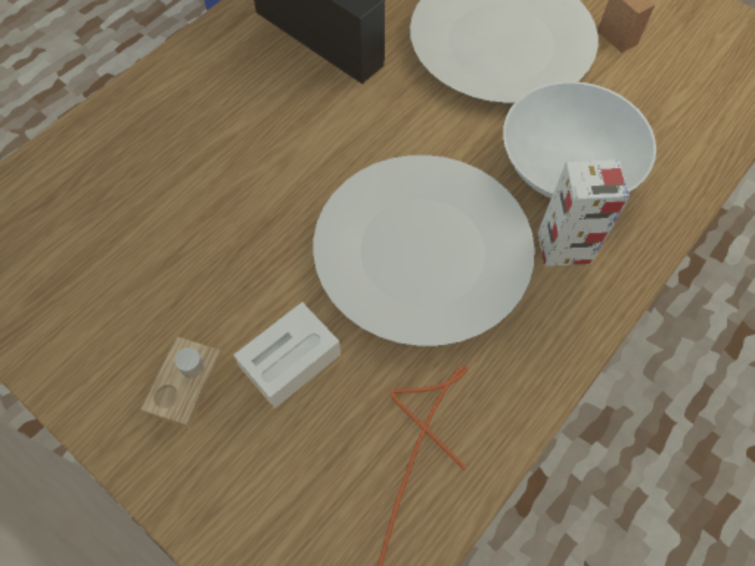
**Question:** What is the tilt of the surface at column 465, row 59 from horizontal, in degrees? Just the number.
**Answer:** 2

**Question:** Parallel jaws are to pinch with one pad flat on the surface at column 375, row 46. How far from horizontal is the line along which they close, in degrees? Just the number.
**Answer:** 0

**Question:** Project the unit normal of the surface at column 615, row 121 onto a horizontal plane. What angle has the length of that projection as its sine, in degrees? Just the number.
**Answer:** 56

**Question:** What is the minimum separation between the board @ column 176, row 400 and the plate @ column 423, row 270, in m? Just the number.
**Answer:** 0.13

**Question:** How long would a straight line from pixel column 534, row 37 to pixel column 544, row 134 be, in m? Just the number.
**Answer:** 0.18

